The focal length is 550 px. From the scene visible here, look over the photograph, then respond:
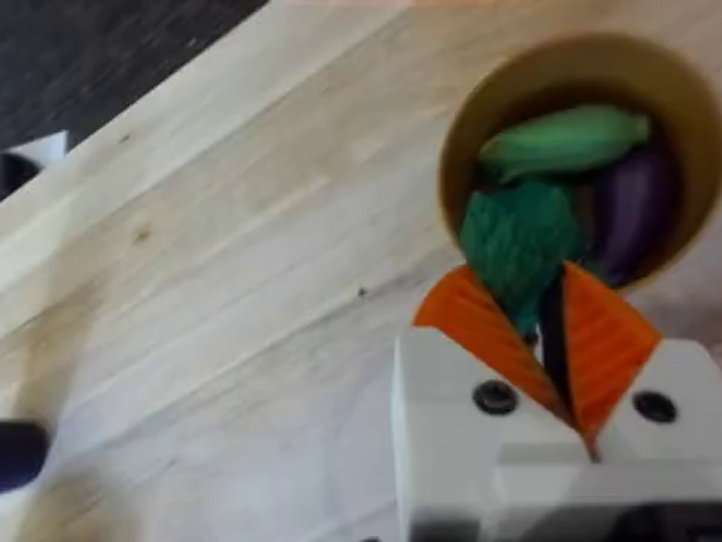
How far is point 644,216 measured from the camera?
10.05 inches

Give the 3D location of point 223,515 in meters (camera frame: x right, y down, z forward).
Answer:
(-0.089, 0.159, 0.358)

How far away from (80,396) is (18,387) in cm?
6.7

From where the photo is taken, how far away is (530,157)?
0.26 m

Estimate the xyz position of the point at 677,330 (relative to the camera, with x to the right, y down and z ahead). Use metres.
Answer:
(0.162, 0.030, 0.275)

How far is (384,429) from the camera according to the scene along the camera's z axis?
1.067ft

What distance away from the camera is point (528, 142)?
257 millimetres

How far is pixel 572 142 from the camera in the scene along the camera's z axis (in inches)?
9.94

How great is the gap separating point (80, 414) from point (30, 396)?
0.181ft

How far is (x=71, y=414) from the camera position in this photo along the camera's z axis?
0.42m

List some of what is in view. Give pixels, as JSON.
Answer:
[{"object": "vegetable", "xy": [518, 247]}]

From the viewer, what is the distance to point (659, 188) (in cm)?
25.4

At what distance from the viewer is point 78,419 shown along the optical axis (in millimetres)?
418
